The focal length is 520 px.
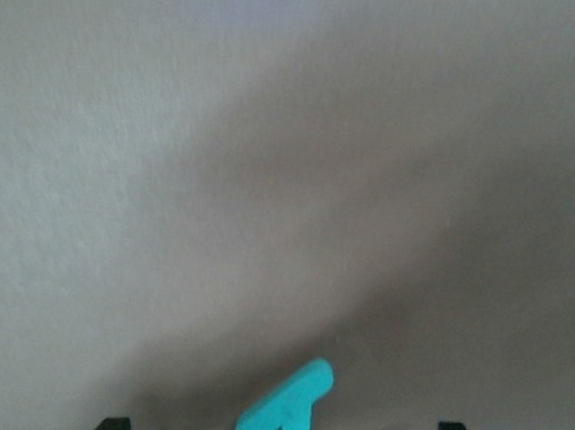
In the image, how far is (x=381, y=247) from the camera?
0.520ft

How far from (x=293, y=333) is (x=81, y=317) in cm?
6.4

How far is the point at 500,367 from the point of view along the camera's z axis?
6.41 inches

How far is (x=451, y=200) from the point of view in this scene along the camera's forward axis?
15.7 centimetres

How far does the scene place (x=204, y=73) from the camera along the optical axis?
0.502ft

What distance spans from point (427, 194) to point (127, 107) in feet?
0.299

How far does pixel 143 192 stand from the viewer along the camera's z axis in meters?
0.157

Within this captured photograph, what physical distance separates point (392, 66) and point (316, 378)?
0.094 metres

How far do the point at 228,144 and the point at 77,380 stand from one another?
0.285ft

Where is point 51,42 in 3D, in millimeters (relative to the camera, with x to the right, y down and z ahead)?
(-65, -48, 152)

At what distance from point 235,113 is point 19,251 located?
0.248ft

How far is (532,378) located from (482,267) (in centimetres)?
4.2

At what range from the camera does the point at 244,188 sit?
0.157 metres

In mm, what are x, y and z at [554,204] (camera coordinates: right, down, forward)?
(83, -3, 157)

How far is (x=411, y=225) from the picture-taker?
158 millimetres

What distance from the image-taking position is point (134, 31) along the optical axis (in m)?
0.152

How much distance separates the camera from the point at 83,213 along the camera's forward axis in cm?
15.7

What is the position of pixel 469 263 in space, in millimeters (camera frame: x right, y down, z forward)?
(57, 15, 159)
